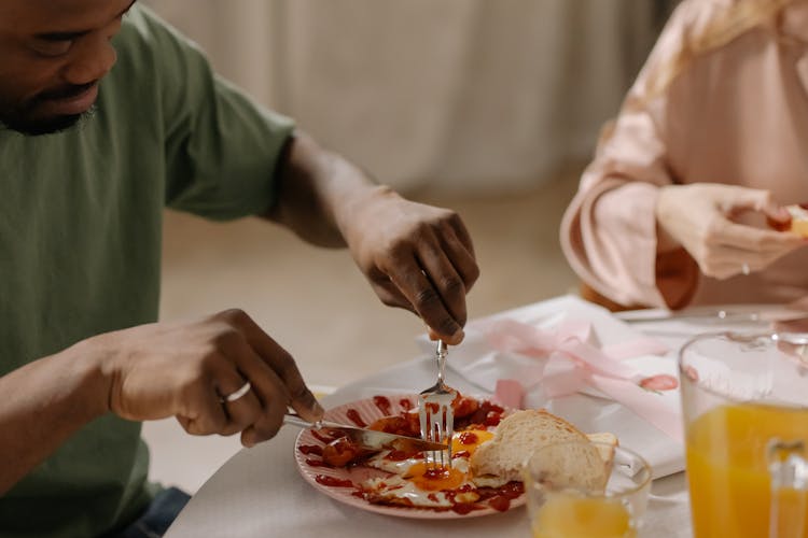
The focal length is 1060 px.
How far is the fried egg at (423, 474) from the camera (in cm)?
93.1
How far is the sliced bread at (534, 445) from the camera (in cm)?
92.4
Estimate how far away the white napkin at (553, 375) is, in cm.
115.7
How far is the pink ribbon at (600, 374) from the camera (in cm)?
113.0
